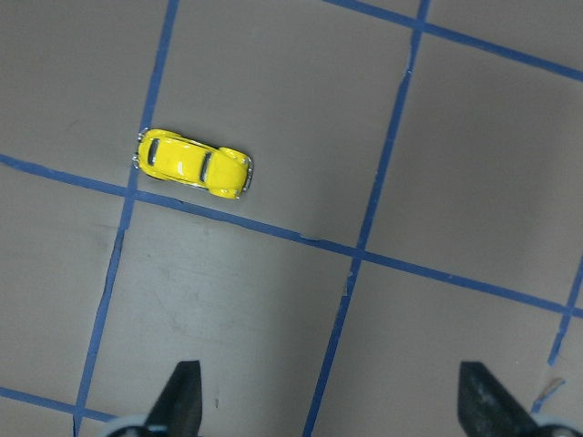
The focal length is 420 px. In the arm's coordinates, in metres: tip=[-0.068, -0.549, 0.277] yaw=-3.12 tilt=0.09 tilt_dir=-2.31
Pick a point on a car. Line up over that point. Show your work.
Car: pixel (168, 157)
Where the gripper would land: (291, 261)
Offset right in the picture ~ -0.115 m
Offset up in the picture ~ 0.109 m
Picture right, in the arm's axes = (cos(yaw), sin(yaw)) = (cos(-3.12), sin(-3.12)) = (-1.000, -0.022)
Picture up, in the arm's axes = (-sin(yaw), cos(yaw)) = (0.022, -1.000)
Move = offset right * picture right + offset up * picture up = -0.115 * (-1.000, -0.022) + 0.109 * (0.022, -1.000) = (0.117, -0.106) m
Target = tip + move = (-0.068, -0.549) + (0.117, -0.106) = (0.049, -0.655) m
Length of the move = sqrt(0.117**2 + (-0.106)**2) = 0.158 m
Lined up already (within 0.02 m)? 0.158 >= 0.02, so no
